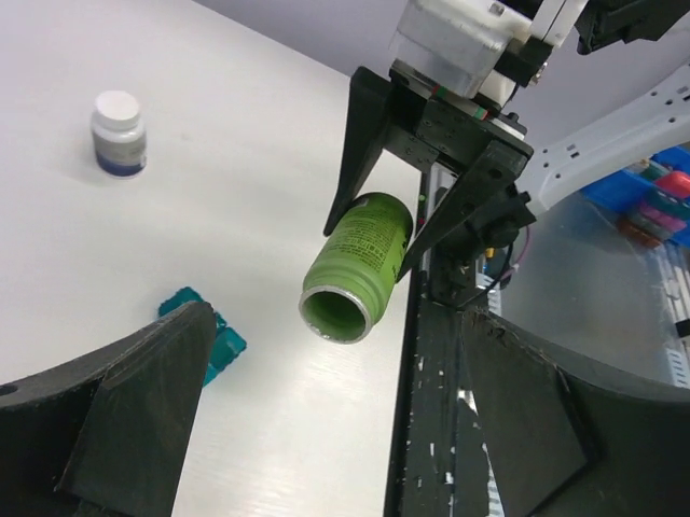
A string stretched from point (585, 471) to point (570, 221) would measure 78.7 centimetres.
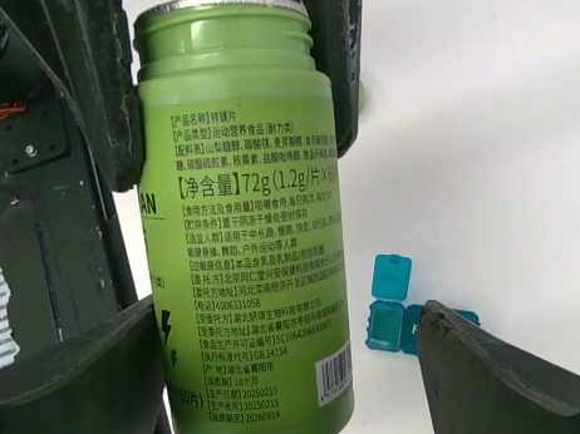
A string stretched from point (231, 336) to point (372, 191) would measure 35.2 centimetres.
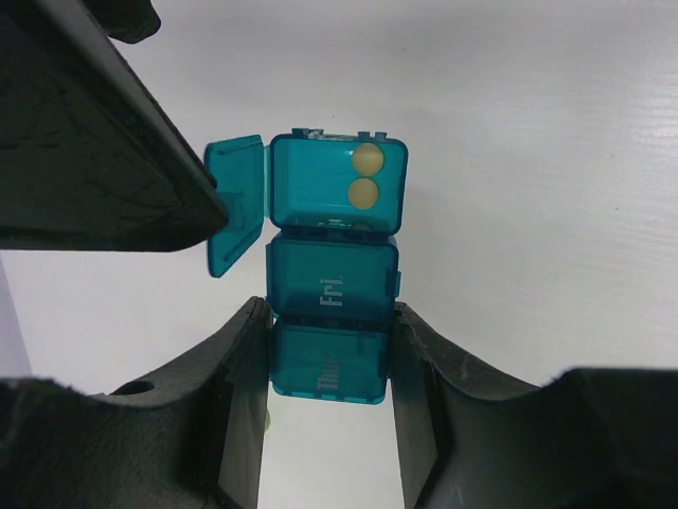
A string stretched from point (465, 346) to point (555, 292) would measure 5.8 centimetres.
